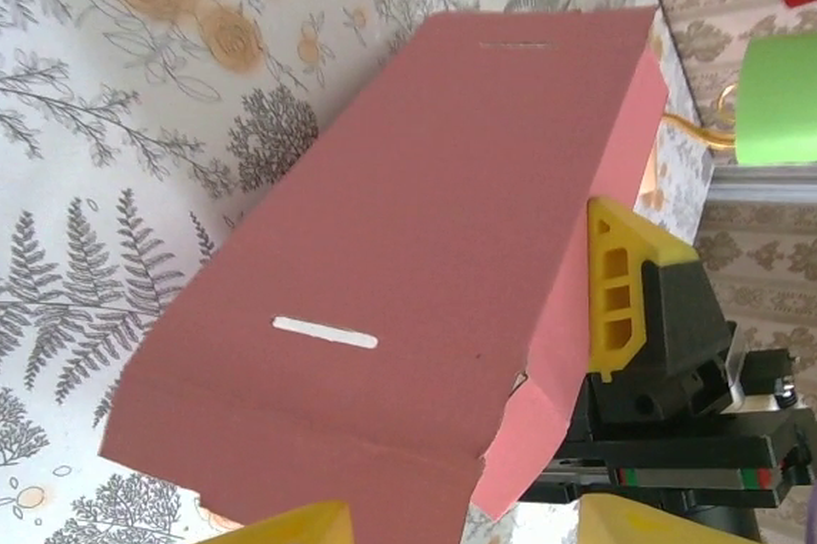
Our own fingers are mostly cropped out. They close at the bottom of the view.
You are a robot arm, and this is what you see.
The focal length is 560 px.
Tell me how far the end effector's fingertips are from the paper box @ <344, 356>. (Unit: inches) Format: JSON
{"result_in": 3.1}
